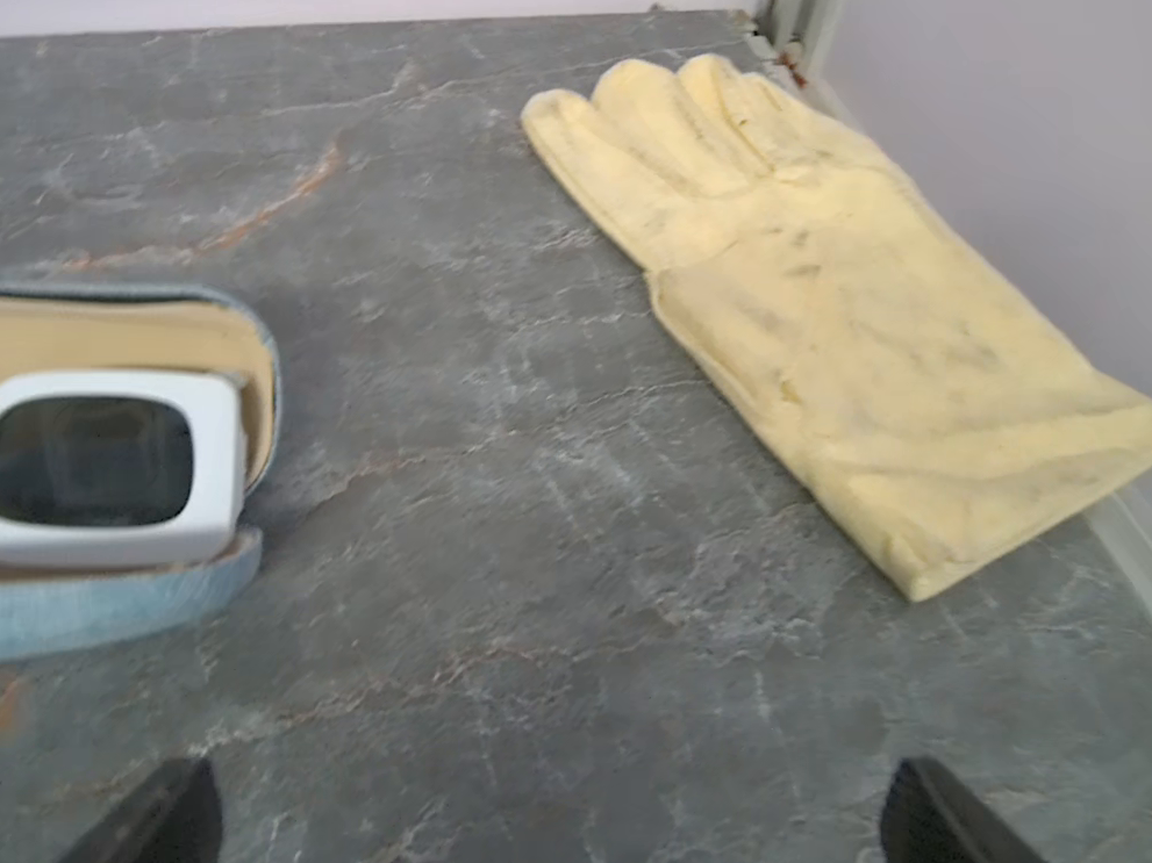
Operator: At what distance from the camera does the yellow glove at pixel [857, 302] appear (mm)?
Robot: 282 mm.
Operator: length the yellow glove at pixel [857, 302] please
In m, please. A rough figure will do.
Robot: 0.25 m.
